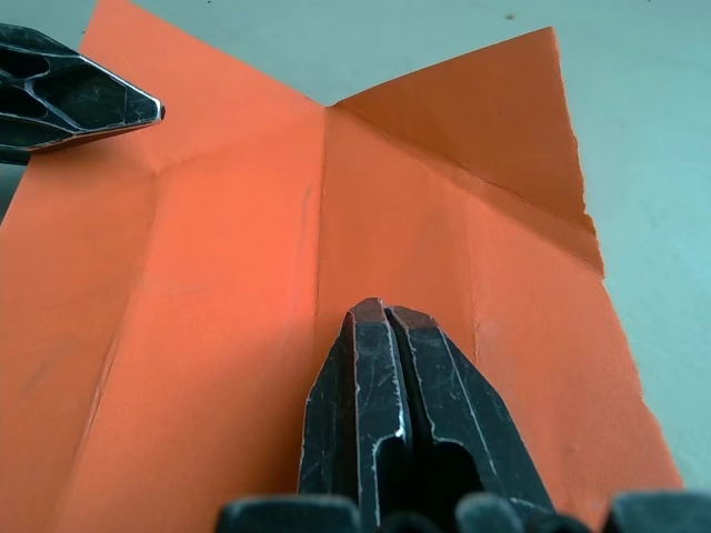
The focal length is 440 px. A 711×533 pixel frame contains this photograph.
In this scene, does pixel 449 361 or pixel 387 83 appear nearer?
pixel 449 361

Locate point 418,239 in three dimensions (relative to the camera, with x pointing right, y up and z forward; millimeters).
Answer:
(17, 6, 117)

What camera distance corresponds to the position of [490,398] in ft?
0.217

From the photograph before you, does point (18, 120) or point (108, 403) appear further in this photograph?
point (18, 120)

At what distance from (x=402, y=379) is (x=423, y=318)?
16 mm

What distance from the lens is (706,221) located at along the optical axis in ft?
0.378

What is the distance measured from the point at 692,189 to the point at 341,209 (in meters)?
0.100

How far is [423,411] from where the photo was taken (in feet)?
0.203

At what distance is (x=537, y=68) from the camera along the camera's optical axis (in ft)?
0.421

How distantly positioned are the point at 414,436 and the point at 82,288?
0.087m

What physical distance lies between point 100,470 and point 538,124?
0.455ft

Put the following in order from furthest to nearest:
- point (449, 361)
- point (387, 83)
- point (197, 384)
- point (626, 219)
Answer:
point (387, 83) → point (626, 219) → point (197, 384) → point (449, 361)

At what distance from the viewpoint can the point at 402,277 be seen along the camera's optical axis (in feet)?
0.365

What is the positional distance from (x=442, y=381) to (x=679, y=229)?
0.303ft

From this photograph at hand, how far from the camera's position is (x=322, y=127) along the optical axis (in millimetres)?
151

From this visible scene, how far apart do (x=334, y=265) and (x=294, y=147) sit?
0.157 feet

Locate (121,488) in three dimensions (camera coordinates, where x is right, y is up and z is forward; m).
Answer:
(-0.043, -0.042, 0.079)

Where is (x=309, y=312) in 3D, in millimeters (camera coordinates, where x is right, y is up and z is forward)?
(-11, -13, 108)

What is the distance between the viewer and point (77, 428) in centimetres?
8.4

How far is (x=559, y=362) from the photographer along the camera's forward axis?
9.5cm

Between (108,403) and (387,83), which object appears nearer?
(108,403)

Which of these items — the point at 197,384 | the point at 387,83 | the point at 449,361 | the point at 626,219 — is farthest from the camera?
the point at 387,83

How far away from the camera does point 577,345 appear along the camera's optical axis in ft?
0.318
